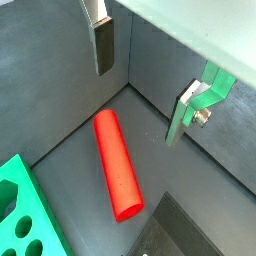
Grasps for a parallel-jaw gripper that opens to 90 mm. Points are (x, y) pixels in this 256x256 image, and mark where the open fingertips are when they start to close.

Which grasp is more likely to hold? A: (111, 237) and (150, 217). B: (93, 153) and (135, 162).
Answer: B

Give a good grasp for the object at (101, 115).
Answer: [[97, 170], [133, 155]]

